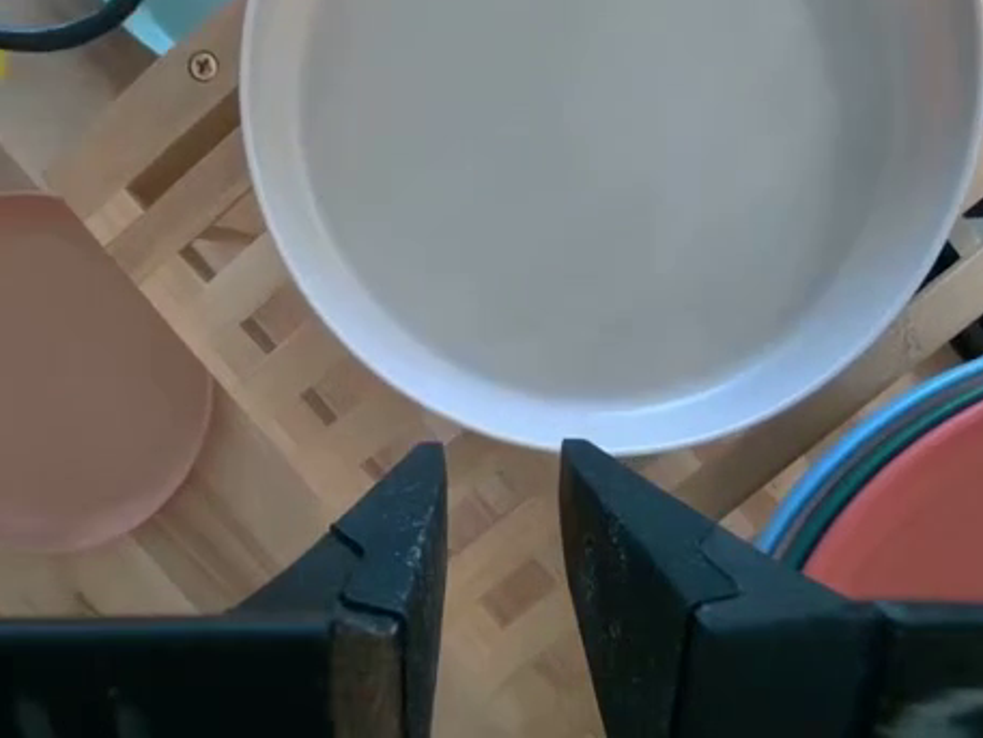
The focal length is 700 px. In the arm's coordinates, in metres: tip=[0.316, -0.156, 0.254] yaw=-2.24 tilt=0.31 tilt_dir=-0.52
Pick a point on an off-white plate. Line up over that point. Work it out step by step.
Off-white plate: pixel (609, 166)
Where the gripper would land: (491, 403)
Offset right in the image ≈ 0.033 m
Offset up in the image ≈ 0.066 m
Image right, in the arm's axes = (cos(yaw), sin(yaw)) = (cos(-2.24), sin(-2.24)) = (-0.620, -0.784)
Image up, in the arm's axes = (-sin(yaw), cos(yaw)) = (0.784, -0.620)
Move = offset right × image right + offset up × image up = 0.033 × (-0.620, -0.784) + 0.066 × (0.784, -0.620) = (0.031, -0.067) m
New position = tip + move = (0.316, -0.156) + (0.031, -0.067) = (0.347, -0.223) m
Length of the move = √(0.031² + (-0.067)²) = 0.074 m
Lined up before moving (within 0.02 m)? 0.074 ≥ 0.02, so no
